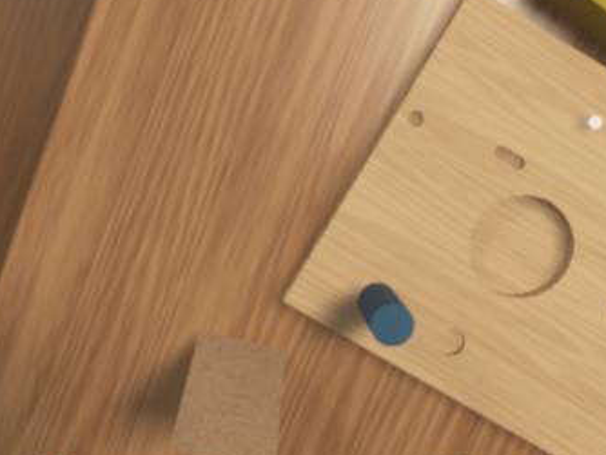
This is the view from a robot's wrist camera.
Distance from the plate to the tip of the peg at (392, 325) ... 43mm
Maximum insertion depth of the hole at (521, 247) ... 9mm
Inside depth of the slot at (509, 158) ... 4mm
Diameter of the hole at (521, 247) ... 49mm
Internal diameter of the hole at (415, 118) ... 7mm
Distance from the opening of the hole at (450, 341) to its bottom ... 3mm
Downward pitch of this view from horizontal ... 81°
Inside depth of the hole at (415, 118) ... 4mm
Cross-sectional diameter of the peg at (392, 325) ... 18mm
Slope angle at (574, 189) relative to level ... 0°
